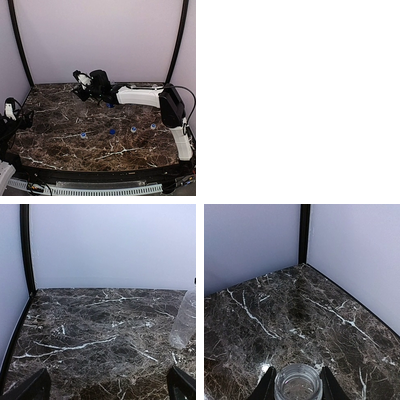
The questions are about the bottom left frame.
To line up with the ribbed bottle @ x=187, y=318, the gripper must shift right.
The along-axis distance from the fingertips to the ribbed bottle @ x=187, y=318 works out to 19.4 cm.
